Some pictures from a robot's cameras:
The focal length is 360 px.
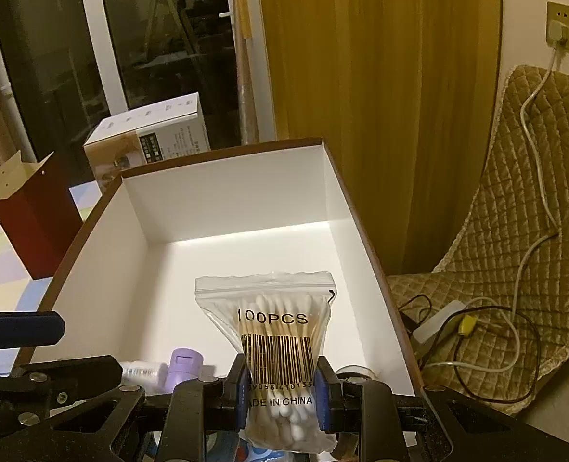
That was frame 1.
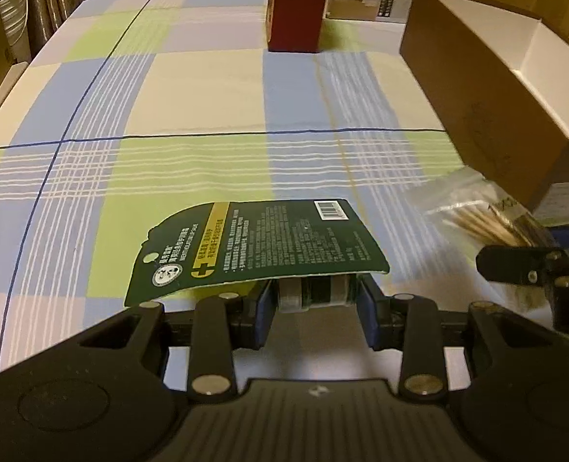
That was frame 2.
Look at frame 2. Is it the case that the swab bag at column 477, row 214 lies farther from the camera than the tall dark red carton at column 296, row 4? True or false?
false
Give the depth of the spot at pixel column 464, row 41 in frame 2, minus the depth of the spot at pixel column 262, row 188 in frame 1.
-12.4 centimeters
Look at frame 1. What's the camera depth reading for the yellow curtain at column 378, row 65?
63.2 centimeters
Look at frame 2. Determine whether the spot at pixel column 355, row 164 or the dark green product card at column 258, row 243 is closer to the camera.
the dark green product card at column 258, row 243
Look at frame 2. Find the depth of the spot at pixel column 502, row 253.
15.0 centimeters
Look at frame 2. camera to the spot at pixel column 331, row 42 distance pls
47.0 centimeters
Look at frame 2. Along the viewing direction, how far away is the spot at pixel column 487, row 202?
16.8 centimeters
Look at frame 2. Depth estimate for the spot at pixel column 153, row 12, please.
50.7 centimeters
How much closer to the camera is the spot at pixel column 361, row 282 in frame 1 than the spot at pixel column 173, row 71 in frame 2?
12.8 centimeters
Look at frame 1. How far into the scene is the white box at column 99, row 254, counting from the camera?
32.6 centimeters
